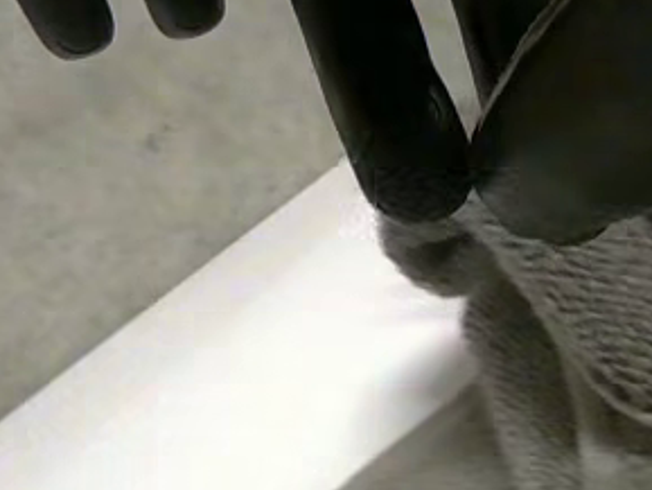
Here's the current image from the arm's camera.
From where the picture was taken, the surface at 271,25 is about 85.1 centimeters away.
In camera coordinates, the surface at 131,179 has a depth of 72.8 centimeters.
A string stretched from the surface at 122,147 to the surface at 271,25 would measure 20.9 centimeters.
